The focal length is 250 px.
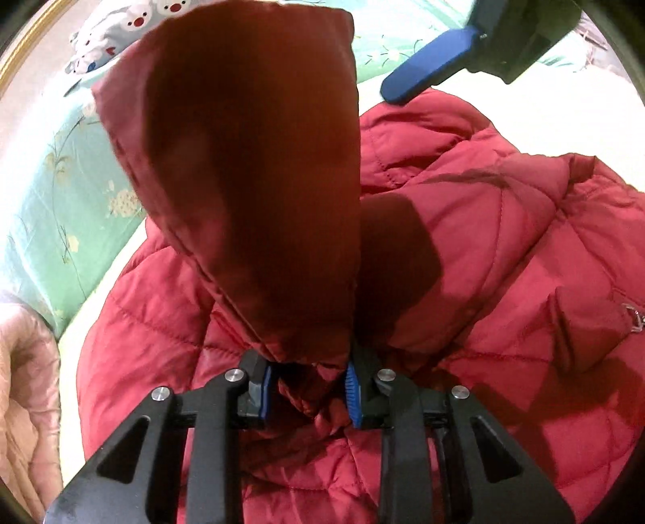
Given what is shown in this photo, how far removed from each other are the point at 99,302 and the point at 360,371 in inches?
15.85

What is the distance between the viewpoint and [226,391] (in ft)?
0.219

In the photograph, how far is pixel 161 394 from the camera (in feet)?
0.205

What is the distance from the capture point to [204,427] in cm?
5.2

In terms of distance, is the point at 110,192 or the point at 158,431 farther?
the point at 110,192

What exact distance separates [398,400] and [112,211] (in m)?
0.375

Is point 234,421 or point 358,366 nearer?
point 234,421

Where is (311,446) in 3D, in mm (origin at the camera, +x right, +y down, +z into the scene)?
(0, 83, 91)

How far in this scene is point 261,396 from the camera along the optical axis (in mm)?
69

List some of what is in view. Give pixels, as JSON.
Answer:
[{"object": "red quilted puffer jacket", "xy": [503, 242]}]

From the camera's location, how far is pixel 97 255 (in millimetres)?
275

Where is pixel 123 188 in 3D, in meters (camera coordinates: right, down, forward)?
(-0.248, -0.099, 0.248)

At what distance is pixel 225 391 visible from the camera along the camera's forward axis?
67 millimetres

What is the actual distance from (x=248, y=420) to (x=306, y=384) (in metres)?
0.036

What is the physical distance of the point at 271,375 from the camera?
0.082 m

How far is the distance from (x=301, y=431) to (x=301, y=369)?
0.105 feet

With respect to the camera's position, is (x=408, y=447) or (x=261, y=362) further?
(x=261, y=362)

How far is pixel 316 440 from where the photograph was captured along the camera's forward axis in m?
0.092
